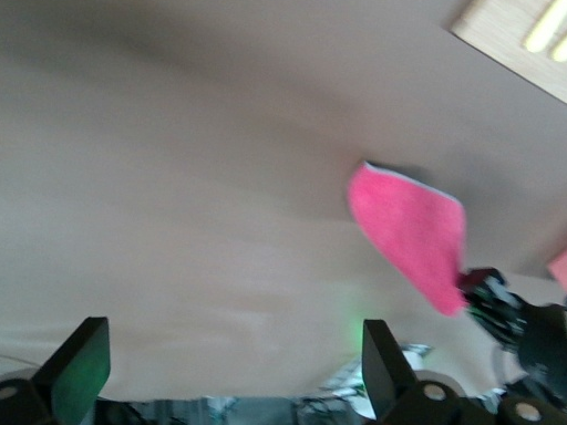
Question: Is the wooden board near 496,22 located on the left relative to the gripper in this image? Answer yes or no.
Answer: no

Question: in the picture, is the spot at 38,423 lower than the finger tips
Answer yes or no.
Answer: Yes.

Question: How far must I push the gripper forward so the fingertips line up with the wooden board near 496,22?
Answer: 30.8 cm from the fingertips.

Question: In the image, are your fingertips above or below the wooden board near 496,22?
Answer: In the image, the fingertips are below the wooden board near 496,22.

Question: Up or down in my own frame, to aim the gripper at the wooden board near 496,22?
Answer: You'd move up.

